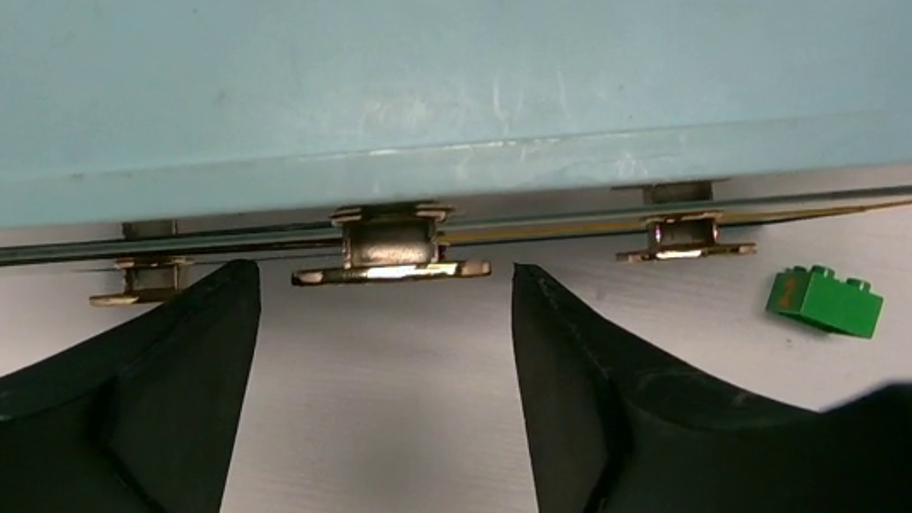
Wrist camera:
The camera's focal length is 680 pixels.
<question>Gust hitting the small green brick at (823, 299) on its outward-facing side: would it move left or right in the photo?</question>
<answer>Left.</answer>
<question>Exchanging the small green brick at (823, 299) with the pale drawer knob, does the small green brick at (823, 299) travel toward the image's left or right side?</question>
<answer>Left.</answer>
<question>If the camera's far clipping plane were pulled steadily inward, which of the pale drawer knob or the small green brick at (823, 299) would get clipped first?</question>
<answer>The small green brick.</answer>
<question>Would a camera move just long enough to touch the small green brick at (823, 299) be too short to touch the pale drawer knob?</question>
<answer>No.</answer>
